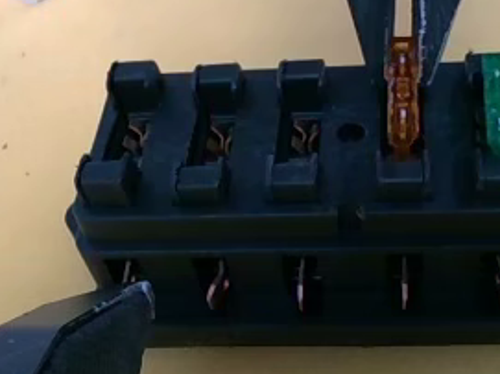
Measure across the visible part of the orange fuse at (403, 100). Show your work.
Actual size ≈ 1.8 cm
Opposite edges: (403, 37), (403, 155)
Size in the image = 155 - 37 = 118 px
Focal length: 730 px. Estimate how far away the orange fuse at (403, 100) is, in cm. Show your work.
Depth = focal length * actual size / size in the image = 730 * 1.8 / 118 = 11.1 cm
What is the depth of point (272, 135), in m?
0.121
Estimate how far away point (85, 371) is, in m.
0.079
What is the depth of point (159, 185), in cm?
11.8
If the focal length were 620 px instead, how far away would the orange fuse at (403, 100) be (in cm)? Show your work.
Depth = focal length * actual size / size in the image = 620 * 1.8 / 118 = 9.5 cm
